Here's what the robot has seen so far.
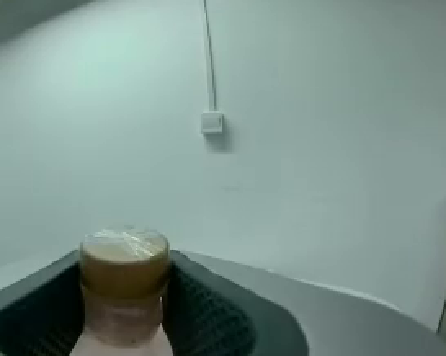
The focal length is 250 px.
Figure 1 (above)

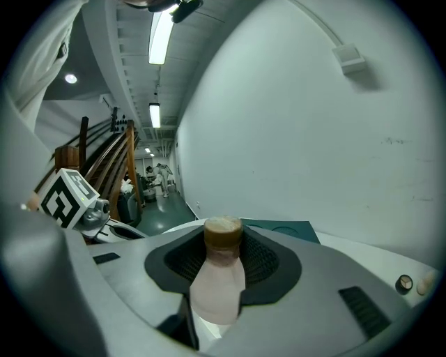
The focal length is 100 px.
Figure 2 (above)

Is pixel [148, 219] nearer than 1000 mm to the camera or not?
Nope.

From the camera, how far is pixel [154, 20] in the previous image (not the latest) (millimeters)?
1082 mm.

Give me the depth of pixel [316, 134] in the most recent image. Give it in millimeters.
281 mm.

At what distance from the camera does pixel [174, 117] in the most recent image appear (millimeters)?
3015 mm.

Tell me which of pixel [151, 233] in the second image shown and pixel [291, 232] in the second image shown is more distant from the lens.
Pixel [151, 233] in the second image shown.

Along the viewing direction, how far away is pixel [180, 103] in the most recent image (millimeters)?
2306 mm.

